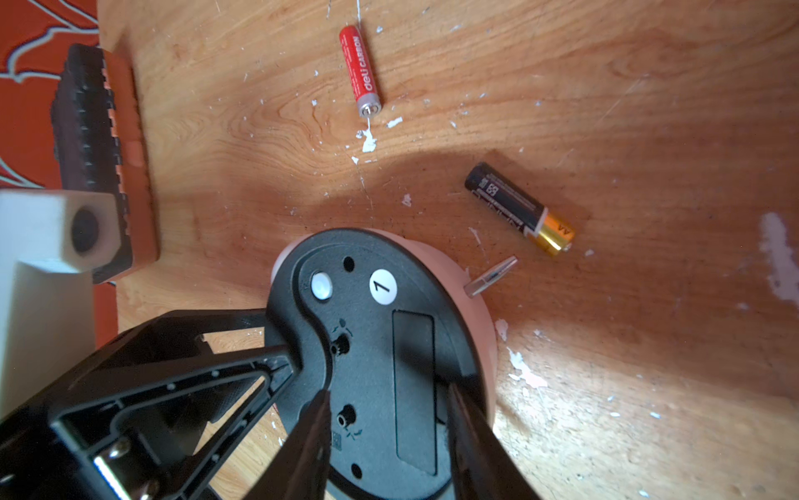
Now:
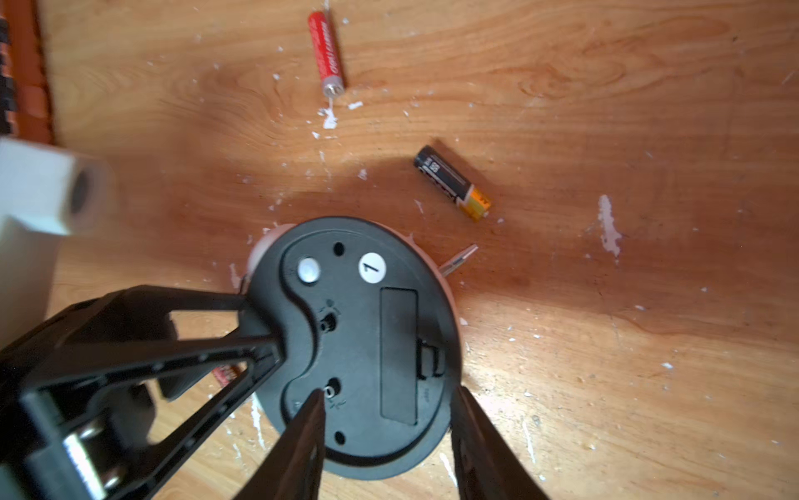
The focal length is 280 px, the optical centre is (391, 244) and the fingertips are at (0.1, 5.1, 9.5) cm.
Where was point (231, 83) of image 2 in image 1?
[275, 115]
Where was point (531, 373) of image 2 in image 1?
[647, 465]
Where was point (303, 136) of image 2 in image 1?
[343, 162]
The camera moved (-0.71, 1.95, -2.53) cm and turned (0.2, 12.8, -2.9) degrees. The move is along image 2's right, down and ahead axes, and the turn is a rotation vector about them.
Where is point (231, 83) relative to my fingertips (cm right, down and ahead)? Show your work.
In image 1: (275, 115)
Lens distortion: small
With the camera's turn undone = (275, 115) rotated by (-0.2, -12.8, 2.9) degrees = (201, 92)
Parallax in x = 201 − 231 = -30 px
Pixels from centre = 201 − 391 = -190 px
Depth = (focal length × move right − pixels from centre × move ahead) ÷ parallax = (280 × (-0.71) − (-190) × (-2.53)) ÷ (-30) = (-198.8 − 480.7) ÷ (-30) = -679.5 ÷ (-30) = 22.6 cm
Right of the camera ≈ -12.8 cm
Down from the camera ≈ -12.0 cm
From the fingertips = (right, down, depth) − fingertips = (-12.8, -12.0, 22.6) − (0.1, 5.1, 9.5) = (-12.9, -17.1, 13.1) cm
Between the fingers? no
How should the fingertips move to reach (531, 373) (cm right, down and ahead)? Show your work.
In image 1: (647, 465)
Lens distortion: small
With the camera's turn undone = (647, 465) rotated by (-0.2, -12.8, 2.9) degrees = (542, 443)
Parallax in y = 443 − 373 = 70 px
Pixels from centre = 443 − 244 = 199 px
Depth = (focal length × move down − pixels from centre × move ahead) ÷ parallax = (280 × 1.95 − 199 × (-2.53)) ÷ 70 = (546 − (-503.47)) ÷ 70 = 1049.47 ÷ 70 = 15.0 cm
Right of the camera ≈ 7.6 cm
Down from the camera ≈ 6.5 cm
From the fingertips = (right, down, depth) − fingertips = (7.6, 6.5, 15.0) − (0.1, 5.1, 9.5) = (7.5, 1.4, 5.5) cm
Between the fingers? no
